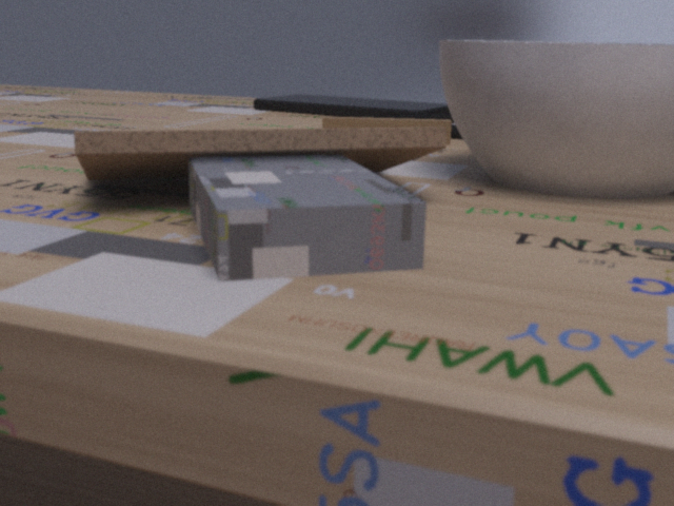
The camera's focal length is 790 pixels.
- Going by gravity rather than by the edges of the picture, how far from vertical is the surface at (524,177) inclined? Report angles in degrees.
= 41
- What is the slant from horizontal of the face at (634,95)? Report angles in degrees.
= 77
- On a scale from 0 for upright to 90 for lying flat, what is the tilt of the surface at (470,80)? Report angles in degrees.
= 9
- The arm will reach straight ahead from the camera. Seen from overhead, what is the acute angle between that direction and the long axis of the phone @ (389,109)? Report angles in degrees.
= 59
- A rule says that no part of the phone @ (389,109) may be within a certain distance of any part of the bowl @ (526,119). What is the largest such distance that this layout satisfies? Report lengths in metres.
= 0.161
